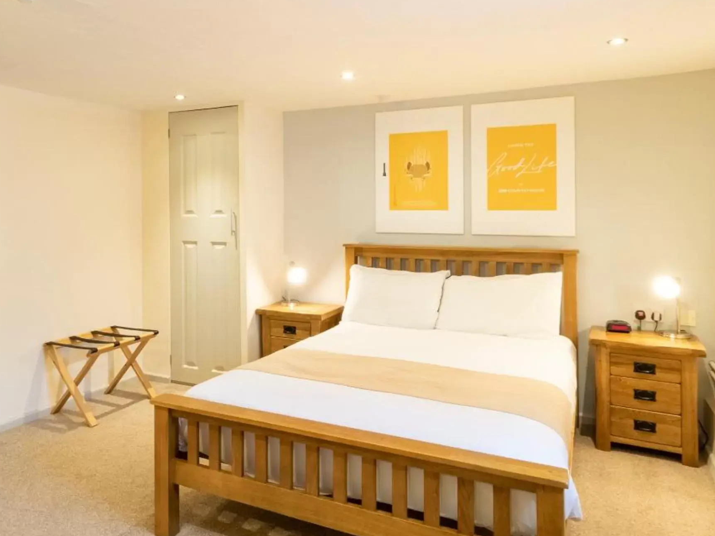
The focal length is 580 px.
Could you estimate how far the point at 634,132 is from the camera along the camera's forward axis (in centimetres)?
379

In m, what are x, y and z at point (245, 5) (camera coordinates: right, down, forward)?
(-0.44, -1.03, 2.23)

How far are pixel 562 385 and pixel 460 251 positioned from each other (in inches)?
59.5

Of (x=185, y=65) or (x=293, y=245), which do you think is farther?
(x=293, y=245)

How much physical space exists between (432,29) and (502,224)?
69.2 inches

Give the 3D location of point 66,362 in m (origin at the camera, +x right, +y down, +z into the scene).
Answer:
(-2.06, 0.67, 3.89)

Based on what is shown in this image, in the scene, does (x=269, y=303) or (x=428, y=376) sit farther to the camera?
(x=269, y=303)

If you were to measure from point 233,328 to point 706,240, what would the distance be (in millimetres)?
3063

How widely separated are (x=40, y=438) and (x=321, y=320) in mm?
1975

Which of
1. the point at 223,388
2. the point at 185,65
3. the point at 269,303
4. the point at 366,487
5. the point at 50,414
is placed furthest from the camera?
the point at 269,303

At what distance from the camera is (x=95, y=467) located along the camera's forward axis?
2.98 meters

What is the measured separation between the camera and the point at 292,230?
4.69 meters

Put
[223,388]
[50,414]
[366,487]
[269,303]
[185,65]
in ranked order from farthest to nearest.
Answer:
[269,303] → [50,414] → [185,65] → [223,388] → [366,487]

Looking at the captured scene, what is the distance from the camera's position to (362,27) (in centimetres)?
257

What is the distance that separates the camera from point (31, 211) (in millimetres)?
3524

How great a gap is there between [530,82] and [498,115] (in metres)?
0.31

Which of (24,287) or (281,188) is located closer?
(24,287)

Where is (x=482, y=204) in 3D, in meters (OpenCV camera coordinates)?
(0.82, -0.44, 4.13)

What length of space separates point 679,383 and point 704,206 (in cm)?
106

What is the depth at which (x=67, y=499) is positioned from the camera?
263 cm

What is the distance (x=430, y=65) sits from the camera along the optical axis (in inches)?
128

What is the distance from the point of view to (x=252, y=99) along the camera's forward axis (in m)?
4.09

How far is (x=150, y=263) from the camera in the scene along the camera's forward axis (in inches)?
180
